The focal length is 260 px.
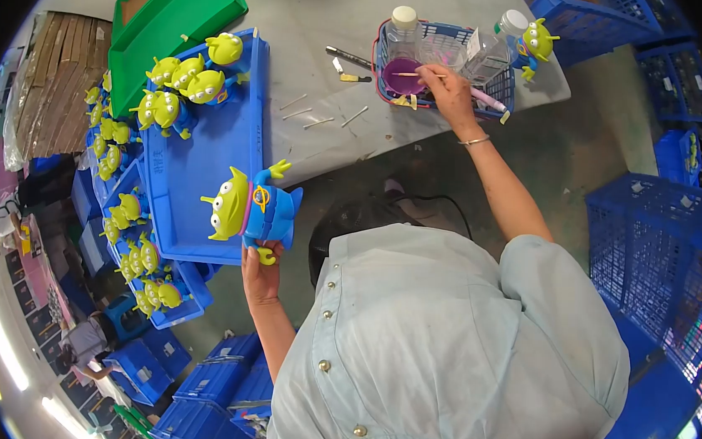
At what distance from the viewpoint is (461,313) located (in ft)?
0.554

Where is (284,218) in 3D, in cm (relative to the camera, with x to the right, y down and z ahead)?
(-9.8, -0.2, 36.8)

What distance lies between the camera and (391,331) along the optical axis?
0.177 meters

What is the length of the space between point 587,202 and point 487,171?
5.170 feet

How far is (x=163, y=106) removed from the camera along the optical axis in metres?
0.439

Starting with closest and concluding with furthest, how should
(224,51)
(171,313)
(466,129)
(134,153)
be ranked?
(466,129)
(224,51)
(134,153)
(171,313)

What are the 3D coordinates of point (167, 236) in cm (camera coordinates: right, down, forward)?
(-54.6, 4.0, 62.0)

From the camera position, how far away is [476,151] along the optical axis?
348 millimetres

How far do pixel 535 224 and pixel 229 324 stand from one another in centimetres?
202.0

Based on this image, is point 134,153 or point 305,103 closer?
point 305,103

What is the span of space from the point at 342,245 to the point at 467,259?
192 millimetres

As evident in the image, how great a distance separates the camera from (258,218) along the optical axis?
1.143 ft

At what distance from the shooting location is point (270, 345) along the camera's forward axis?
15.53 inches

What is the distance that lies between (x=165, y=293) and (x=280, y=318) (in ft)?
1.700

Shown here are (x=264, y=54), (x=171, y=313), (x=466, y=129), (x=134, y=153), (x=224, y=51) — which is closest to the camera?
(x=466, y=129)

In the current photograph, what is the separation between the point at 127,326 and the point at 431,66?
2.786 m

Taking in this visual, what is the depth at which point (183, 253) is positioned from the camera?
0.596 metres

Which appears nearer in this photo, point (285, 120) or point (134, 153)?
point (285, 120)

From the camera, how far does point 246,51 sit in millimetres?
447

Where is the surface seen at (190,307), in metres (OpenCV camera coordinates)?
(-0.566, 0.294, 0.732)

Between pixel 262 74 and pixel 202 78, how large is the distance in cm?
15.1

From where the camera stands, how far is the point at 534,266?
0.199 meters

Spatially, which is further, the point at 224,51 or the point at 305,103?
the point at 305,103
